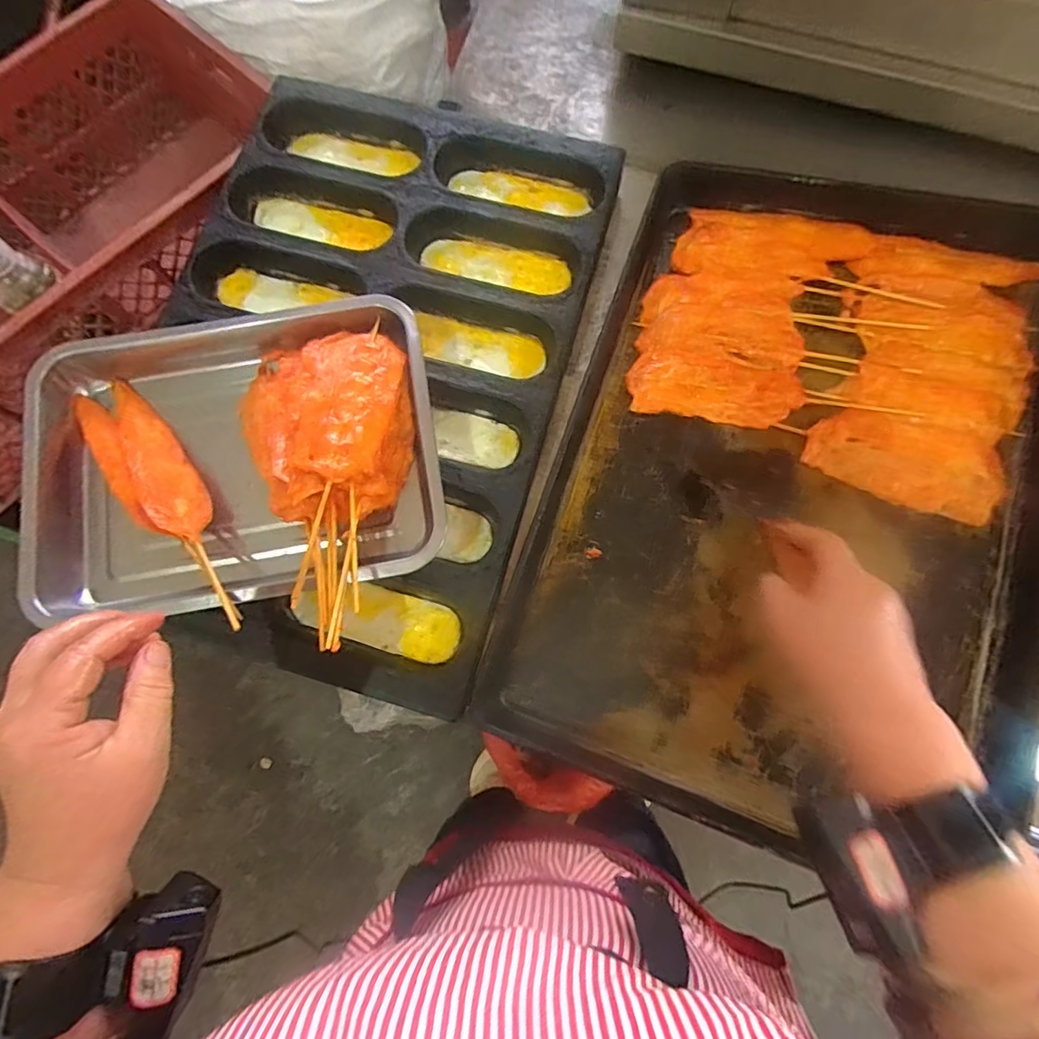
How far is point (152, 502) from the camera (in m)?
0.44
